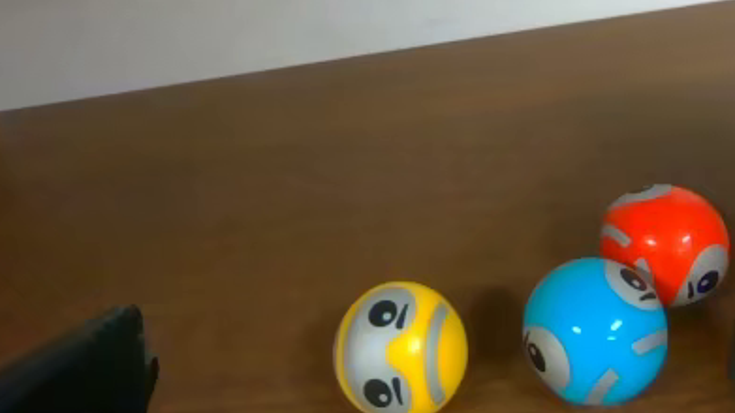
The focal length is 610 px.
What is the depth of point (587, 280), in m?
0.246
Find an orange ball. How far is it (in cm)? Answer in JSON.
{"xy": [664, 235], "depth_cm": 27.2}
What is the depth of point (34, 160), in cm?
55.9
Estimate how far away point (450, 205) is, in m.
0.396
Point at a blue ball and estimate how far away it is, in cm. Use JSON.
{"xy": [593, 333], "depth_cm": 23.3}
